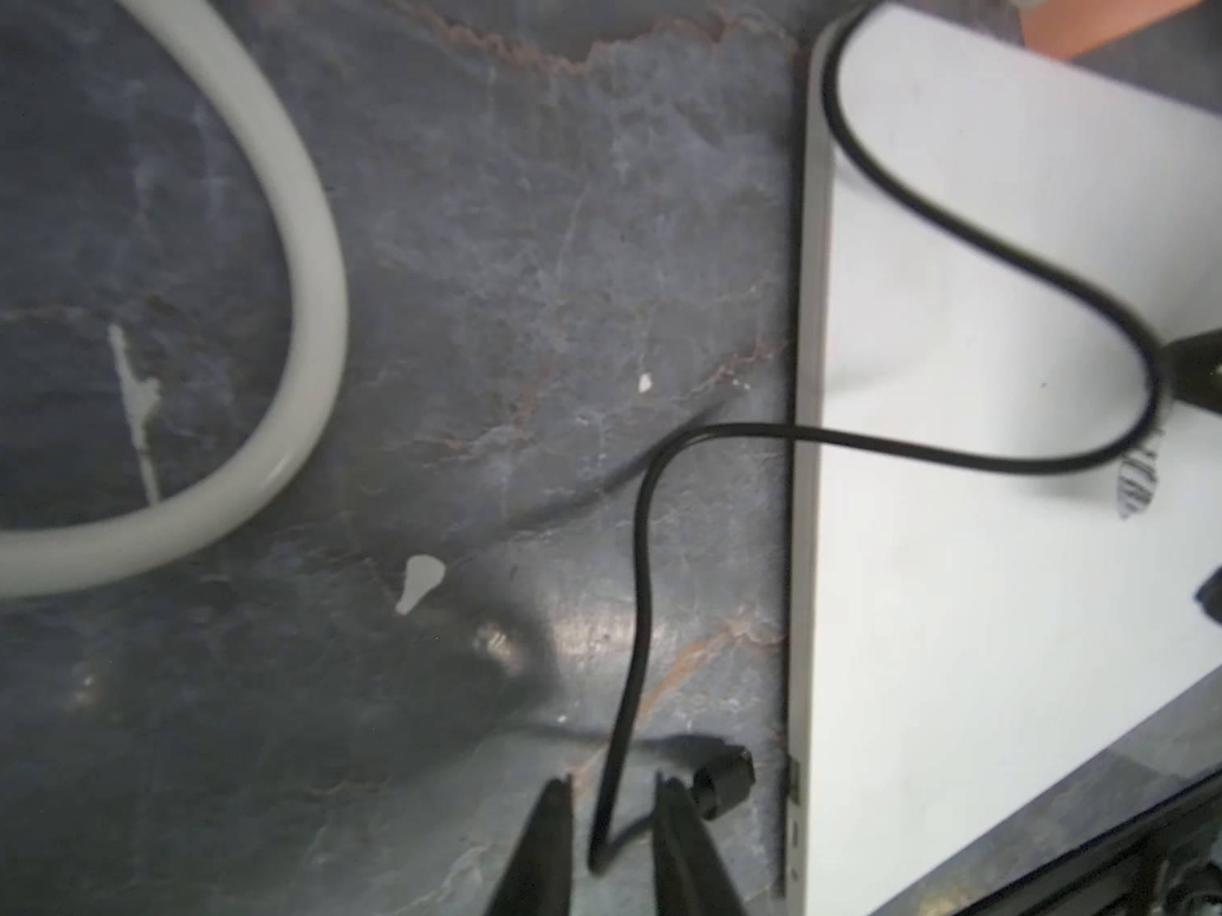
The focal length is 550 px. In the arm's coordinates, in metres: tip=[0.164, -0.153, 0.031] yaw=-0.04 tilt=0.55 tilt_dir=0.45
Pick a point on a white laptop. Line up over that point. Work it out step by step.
White laptop: pixel (1018, 632)
Spot straight below the gripper: (553, 720)
Error right in the image ≈ 0.150 m
Error up in the image ≈ -0.008 m (as if seen from straight overhead; perspective puts the point's pixel above the landing spot)
Image right, in the arm's axes = (cos(yaw), sin(yaw)) = (cos(-0.04), sin(-0.04)) = (0.999, -0.040)
Image up, in the arm's axes = (-sin(yaw), cos(yaw)) = (0.040, 0.999)
Move = error right × image right + error up × image up = 0.150 × (0.999, -0.040) + (-0.008) × (0.040, 0.999) = (0.150, -0.014) m
New position = tip + move = (0.164, -0.153) + (0.150, -0.014) = (0.314, -0.167) m
Length of the move = √(0.150² + (-0.014)²) = 0.151 m
Lined up before moving (within 0.02 m)? 0.151 ≥ 0.02, so no
